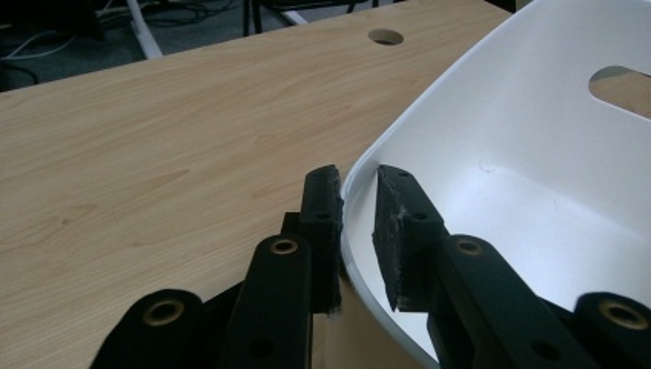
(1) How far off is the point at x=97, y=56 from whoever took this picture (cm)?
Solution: 149.6
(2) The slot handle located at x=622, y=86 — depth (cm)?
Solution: 40.9
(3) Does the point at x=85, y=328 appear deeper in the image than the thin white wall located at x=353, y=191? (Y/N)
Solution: Y
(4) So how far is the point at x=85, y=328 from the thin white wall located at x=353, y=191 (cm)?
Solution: 19.2
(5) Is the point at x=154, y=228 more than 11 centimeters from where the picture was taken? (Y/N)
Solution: Y
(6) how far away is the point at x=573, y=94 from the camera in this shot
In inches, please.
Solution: 9.1
